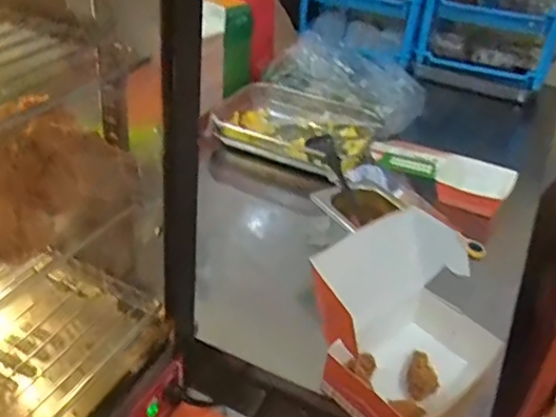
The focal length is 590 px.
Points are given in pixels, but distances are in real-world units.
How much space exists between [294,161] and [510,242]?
0.377m

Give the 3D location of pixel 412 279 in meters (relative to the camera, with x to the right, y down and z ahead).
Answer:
(0.164, 0.087, 0.725)

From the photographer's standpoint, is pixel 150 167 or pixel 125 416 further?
pixel 125 416

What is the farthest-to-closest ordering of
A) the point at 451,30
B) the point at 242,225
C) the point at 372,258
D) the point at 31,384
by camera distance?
the point at 451,30 → the point at 242,225 → the point at 372,258 → the point at 31,384

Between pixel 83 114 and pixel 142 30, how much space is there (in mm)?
101

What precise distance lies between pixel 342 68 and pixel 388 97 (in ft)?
0.487

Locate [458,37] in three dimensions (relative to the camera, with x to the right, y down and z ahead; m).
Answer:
(0.410, -0.388, 1.348)

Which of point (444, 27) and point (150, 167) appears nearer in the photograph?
point (150, 167)

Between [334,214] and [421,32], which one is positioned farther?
[421,32]

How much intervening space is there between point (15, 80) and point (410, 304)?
1.661 ft

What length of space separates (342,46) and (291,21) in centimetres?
18.3

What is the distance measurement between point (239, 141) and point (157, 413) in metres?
0.547

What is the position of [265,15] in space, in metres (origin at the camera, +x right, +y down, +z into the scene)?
(-0.025, -0.405, 1.240)

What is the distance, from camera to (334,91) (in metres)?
1.155

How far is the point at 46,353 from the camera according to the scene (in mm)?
576

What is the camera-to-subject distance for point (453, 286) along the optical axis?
726 millimetres

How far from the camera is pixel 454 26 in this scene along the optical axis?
1316mm

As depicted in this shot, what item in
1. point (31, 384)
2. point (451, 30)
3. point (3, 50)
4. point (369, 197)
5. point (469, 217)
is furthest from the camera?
point (451, 30)

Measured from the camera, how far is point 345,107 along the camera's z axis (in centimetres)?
113.0

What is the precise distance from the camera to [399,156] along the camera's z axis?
102.4 centimetres

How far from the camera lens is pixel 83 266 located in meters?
0.609

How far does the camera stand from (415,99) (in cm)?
122.4

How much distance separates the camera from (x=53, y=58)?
47.4 centimetres
